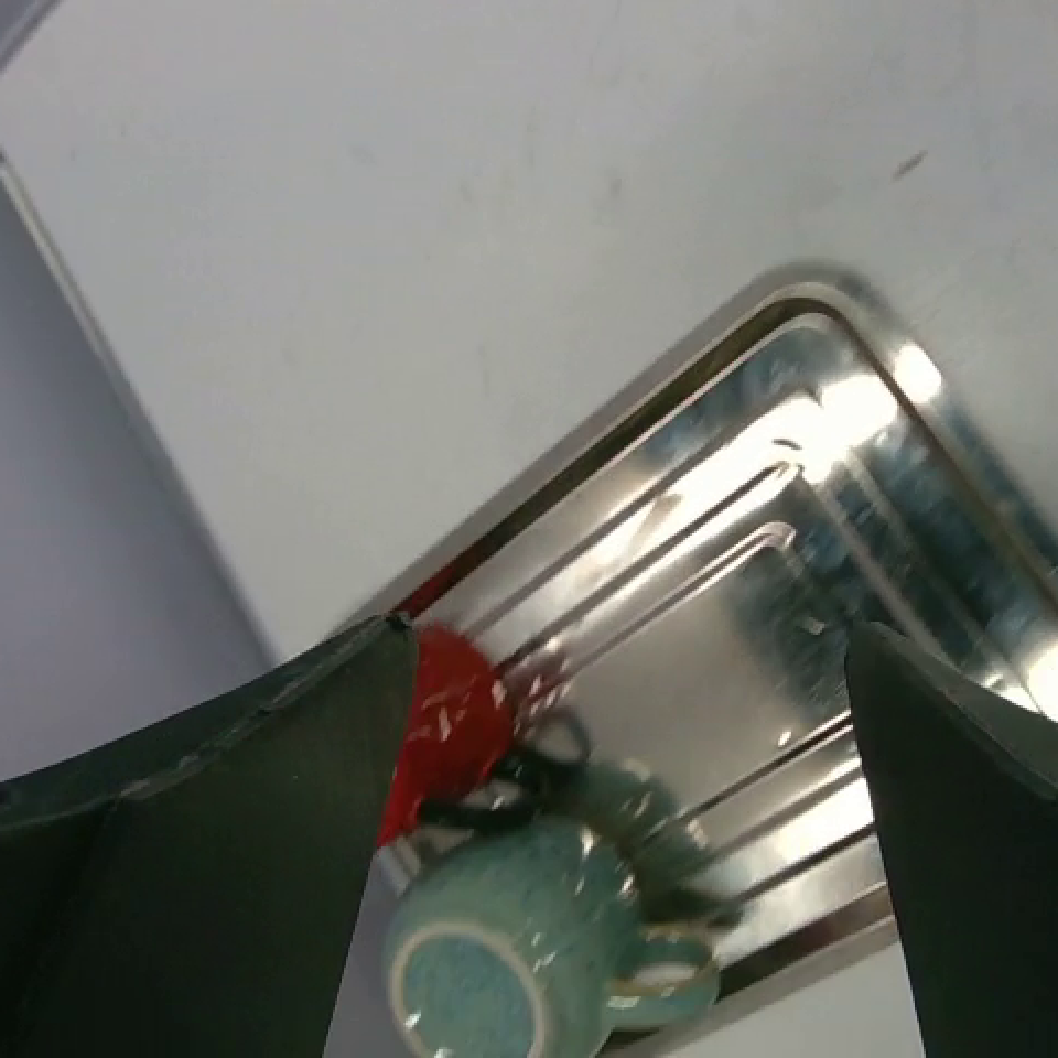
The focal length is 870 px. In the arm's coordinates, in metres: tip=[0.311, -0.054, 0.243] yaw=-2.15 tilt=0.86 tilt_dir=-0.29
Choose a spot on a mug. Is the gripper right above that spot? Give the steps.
Mug: at (519, 946)
Spot straight below the gripper: (823, 545)
Offset right in the image ≈ -0.102 m
Offset up in the image ≈ -0.154 m
Image right, in the arm's axes = (cos(yaw), sin(yaw)) = (cos(-2.15), sin(-2.15)) = (-0.547, -0.837)
Image up, in the arm's axes = (-sin(yaw), cos(yaw)) = (0.837, -0.547)
Move = offset right × image right + offset up × image up = -0.102 × (-0.547, -0.837) + (-0.154) × (0.837, -0.547) = (-0.073, 0.170) m
Goal = tip + move = (0.311, -0.054) + (-0.073, 0.170) = (0.238, 0.116) m
Distance to move = √((-0.073)² + 0.170²) = 0.185 m
Lined up (within 0.02 m)? 0.185 ≥ 0.02, so no
